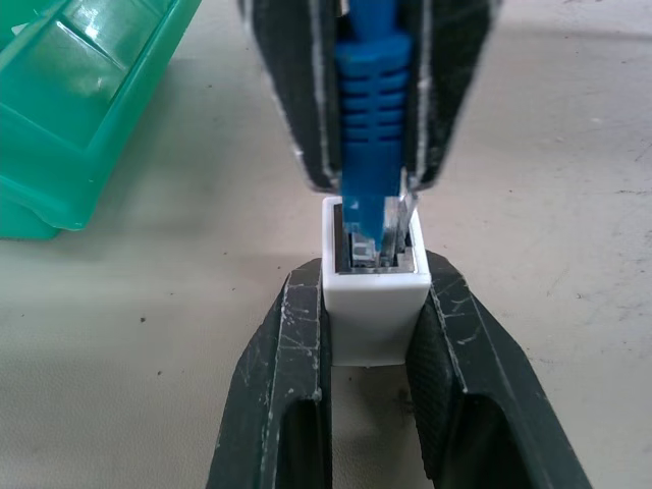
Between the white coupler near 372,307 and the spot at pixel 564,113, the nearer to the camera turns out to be the white coupler near 372,307.
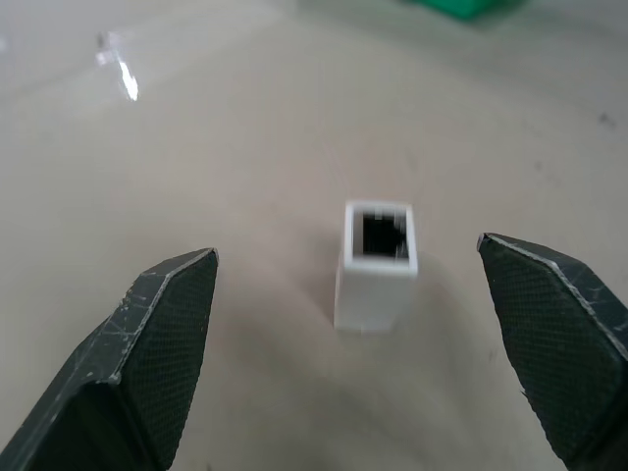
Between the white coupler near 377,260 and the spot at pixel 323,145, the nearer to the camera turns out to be the white coupler near 377,260.
